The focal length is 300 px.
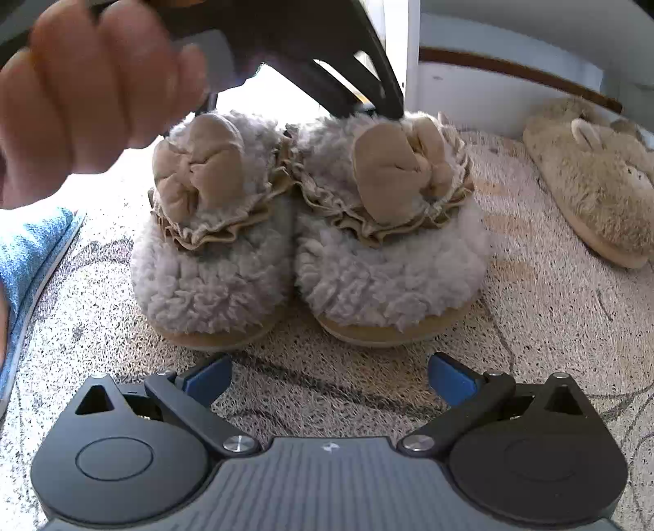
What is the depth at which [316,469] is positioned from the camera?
1.91 inches

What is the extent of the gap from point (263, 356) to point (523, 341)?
149mm

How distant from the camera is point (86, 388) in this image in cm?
6.6

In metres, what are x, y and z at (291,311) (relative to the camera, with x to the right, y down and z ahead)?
(-0.021, 0.016, 0.175)

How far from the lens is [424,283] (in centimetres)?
13.9

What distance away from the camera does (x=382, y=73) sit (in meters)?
0.105

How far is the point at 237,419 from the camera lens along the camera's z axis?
0.450ft

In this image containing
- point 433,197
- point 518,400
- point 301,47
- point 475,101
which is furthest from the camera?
point 475,101

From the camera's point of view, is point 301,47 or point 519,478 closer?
point 519,478

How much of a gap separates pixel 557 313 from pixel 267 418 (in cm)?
18.8

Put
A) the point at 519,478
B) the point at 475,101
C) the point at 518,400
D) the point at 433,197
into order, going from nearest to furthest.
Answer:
the point at 519,478 → the point at 518,400 → the point at 433,197 → the point at 475,101

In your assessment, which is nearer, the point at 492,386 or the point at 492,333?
the point at 492,386

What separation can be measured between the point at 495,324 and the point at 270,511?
0.163 m

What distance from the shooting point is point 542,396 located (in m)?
0.065

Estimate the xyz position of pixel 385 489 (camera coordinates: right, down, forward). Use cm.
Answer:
(1.0, 3.5, 4.2)

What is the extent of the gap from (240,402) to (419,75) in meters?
0.352

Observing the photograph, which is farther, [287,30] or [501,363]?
[501,363]

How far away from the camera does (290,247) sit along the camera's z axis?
154 millimetres

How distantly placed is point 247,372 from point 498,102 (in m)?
0.384

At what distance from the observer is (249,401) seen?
143 mm

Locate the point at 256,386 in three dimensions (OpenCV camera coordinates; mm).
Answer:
(-37, 53, 148)

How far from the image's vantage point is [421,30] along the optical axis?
22.9cm

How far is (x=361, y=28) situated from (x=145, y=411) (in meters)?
0.156
